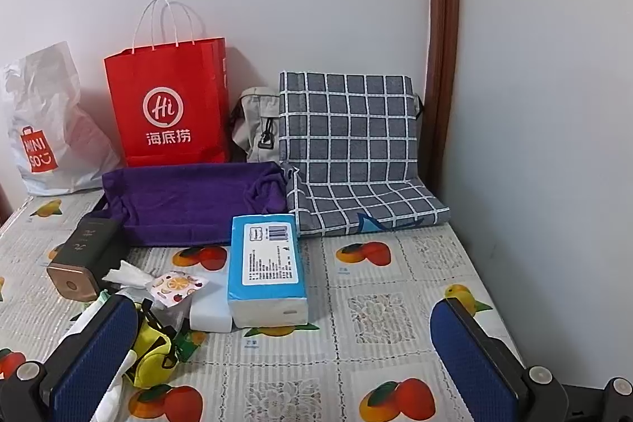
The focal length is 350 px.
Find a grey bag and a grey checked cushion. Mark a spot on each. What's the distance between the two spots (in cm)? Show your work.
Grey bag: pixel (256, 112), depth ≈ 67.5 cm
Grey checked cushion: pixel (347, 130), depth ≈ 62.5 cm
Offset across the image ≈ 17.8 cm
Depth offset = 67.5 − 62.5 = 5.0 cm
Distance = √(offset across the image² + depth offset²) = √(17.8² + 5.0²) = 18.5 cm
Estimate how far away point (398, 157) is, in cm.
64.0
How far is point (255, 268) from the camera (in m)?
0.403
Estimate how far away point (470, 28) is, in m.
0.591
